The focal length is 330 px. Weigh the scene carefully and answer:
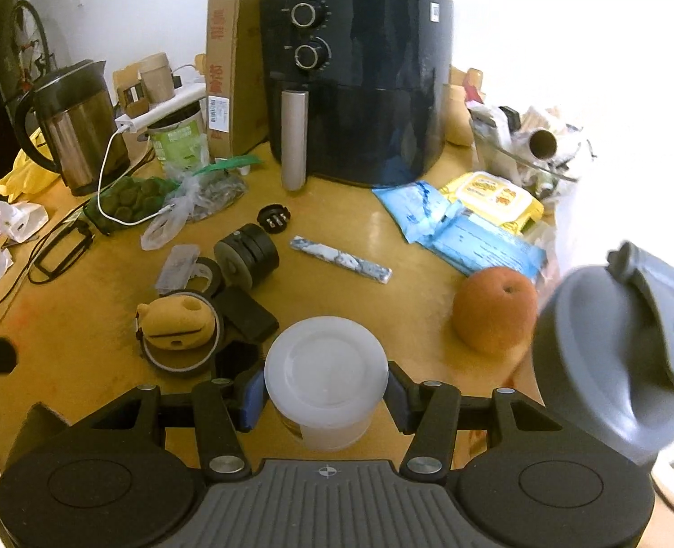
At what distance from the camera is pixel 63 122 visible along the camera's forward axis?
42.3 cm

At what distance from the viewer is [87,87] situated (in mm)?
419

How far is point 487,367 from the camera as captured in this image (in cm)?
27.3

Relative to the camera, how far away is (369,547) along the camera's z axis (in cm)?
3.6

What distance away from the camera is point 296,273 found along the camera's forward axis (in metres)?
0.356

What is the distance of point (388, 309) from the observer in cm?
32.2

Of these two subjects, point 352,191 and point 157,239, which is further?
point 352,191

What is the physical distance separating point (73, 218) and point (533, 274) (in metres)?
0.654

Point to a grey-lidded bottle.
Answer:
(618, 361)

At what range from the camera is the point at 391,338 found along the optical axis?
11.78 inches

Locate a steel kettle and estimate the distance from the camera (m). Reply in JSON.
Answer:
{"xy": [76, 124], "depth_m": 0.443}

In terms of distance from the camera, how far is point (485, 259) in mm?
321

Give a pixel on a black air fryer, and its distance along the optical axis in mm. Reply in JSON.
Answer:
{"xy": [357, 82], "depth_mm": 355}

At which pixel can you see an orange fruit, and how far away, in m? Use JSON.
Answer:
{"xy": [494, 308], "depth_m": 0.251}

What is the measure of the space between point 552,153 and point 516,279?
138 mm

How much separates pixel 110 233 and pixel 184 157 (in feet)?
0.559

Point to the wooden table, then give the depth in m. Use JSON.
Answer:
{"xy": [83, 335], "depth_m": 0.300}

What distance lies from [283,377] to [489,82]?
66.6 centimetres

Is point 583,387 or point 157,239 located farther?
point 157,239

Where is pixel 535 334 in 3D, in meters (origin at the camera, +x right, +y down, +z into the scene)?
(0.083, 0.024, 0.122)

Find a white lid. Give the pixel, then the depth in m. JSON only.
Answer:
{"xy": [325, 375], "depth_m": 0.123}

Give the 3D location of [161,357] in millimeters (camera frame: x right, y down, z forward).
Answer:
(-161, 76, 273)

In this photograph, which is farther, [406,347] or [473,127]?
[473,127]
